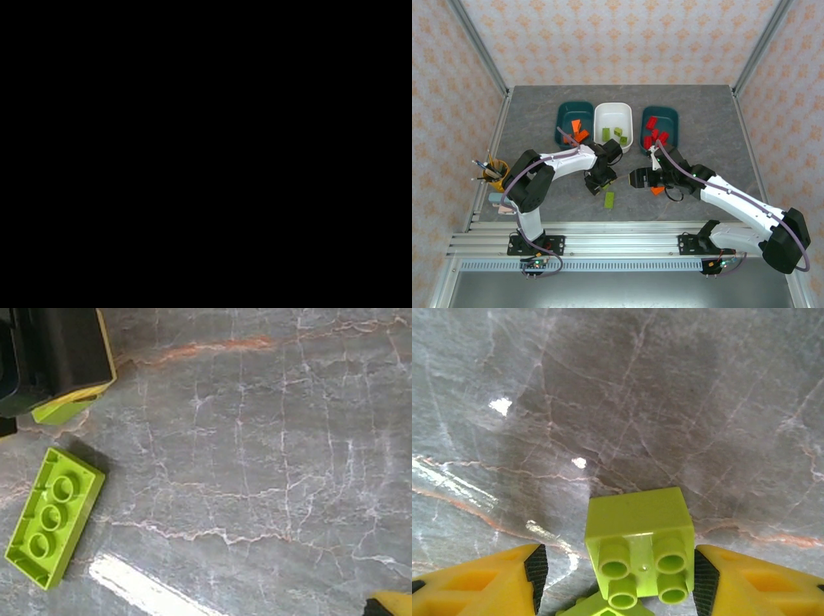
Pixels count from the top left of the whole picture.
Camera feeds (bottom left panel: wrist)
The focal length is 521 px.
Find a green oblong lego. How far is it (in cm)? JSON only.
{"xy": [56, 514], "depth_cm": 26.1}
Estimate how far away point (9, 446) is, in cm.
29.0
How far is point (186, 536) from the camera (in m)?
0.234
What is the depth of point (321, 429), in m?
0.210
